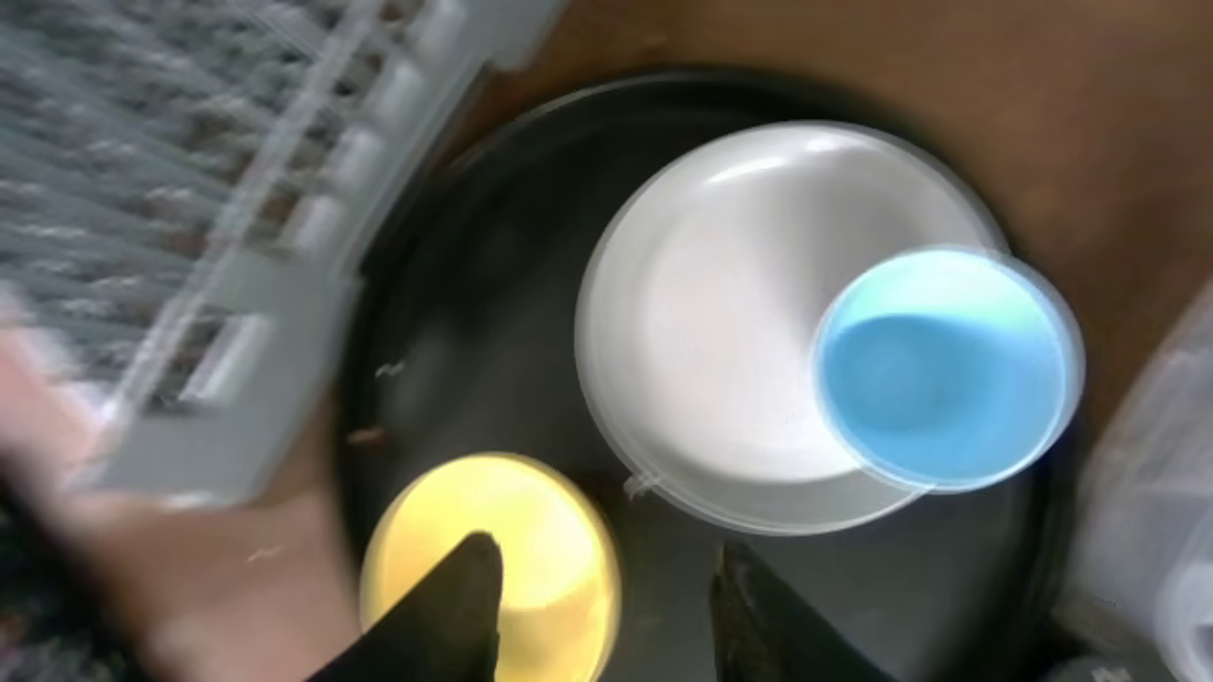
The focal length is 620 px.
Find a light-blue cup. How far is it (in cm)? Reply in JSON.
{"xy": [950, 343], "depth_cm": 25.1}
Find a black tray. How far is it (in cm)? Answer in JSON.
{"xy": [929, 580], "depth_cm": 26.6}
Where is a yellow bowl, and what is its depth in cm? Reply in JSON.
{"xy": [495, 493], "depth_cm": 31.9}
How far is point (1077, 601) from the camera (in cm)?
23.5
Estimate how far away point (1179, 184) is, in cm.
26.4
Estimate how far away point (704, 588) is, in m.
0.294
